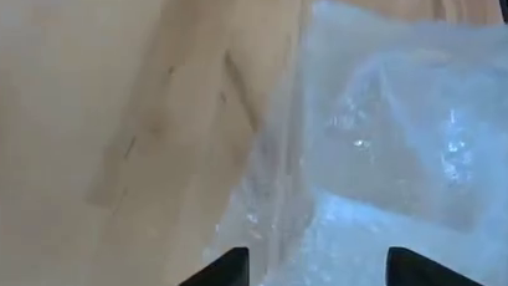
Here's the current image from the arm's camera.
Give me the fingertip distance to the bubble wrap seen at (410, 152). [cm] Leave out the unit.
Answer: 20.5
